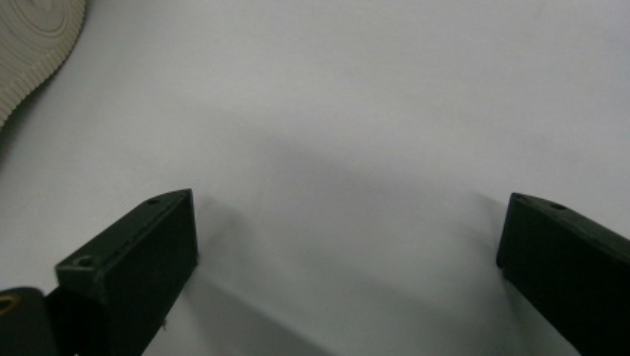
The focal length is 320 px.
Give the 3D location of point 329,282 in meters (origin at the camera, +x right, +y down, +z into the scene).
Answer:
(0.005, 0.033, 0.102)

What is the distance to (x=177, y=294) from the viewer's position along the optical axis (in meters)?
0.077

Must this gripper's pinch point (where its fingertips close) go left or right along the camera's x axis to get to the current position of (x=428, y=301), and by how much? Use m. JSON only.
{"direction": "right", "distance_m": 0.026}

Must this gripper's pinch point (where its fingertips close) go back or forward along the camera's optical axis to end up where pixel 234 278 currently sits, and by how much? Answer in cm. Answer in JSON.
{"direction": "back", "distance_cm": 2.6}

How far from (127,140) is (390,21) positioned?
0.389ft

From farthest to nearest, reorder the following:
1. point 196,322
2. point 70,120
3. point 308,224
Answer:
1. point 70,120
2. point 308,224
3. point 196,322

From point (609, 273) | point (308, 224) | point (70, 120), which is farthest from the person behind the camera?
point (70, 120)

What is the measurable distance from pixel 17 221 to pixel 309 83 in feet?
0.354

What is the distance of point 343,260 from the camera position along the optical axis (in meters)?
0.104

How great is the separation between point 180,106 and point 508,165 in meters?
0.125

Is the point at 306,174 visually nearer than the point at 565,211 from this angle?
No

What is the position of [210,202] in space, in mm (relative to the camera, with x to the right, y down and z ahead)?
(-31, 8, 98)

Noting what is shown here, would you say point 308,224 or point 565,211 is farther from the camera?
point 308,224

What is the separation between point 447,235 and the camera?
0.347ft

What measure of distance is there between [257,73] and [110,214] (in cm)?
7.7

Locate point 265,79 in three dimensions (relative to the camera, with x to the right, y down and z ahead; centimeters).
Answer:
(-2.0, -4.1, 13.4)

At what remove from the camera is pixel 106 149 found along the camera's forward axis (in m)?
0.104

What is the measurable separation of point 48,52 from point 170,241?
0.123 meters

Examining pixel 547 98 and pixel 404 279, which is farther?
pixel 547 98

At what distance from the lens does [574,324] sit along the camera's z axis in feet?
0.210

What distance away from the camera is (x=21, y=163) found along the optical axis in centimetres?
10.4

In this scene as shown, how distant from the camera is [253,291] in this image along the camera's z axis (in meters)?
0.096

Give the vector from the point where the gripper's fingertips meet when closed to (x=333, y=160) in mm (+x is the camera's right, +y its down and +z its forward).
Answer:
(-2, -13, 5)

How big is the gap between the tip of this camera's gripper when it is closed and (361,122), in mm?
31

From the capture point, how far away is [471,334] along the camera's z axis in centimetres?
9.5

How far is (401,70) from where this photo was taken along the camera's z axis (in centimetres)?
13.4

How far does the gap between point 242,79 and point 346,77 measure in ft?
0.141
